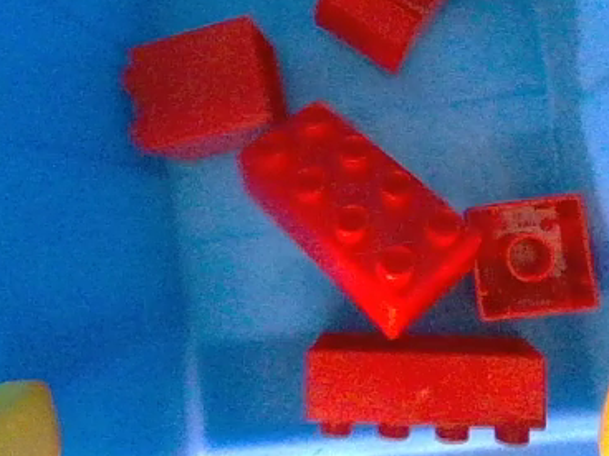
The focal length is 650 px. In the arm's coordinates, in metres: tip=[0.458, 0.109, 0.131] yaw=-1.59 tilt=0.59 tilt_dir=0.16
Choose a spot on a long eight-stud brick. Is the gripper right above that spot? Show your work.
Long eight-stud brick: pixel (358, 213)
Where the gripper would land: (366, 332)
Offset right in the image: about -0.001 m
Offset up in the image: about 0.034 m
Image right, in the arm's axes = (cos(yaw), sin(yaw)) = (cos(-1.59), sin(-1.59)) = (-0.019, -1.000)
Image up, in the arm's axes = (-sin(yaw), cos(yaw)) = (1.000, -0.019)
Move = offset right * image right + offset up * image up = -0.001 * (-0.019, -1.000) + 0.034 * (1.000, -0.019) = (0.034, 0.000) m
New position = tip + move = (0.458, 0.109) + (0.034, 0.000) = (0.492, 0.109) m
Length of the move = sqrt(0.034^2 + 0.000^2) = 0.034 m
Lined up (within 0.02 m)? 0.034 >= 0.02, so no
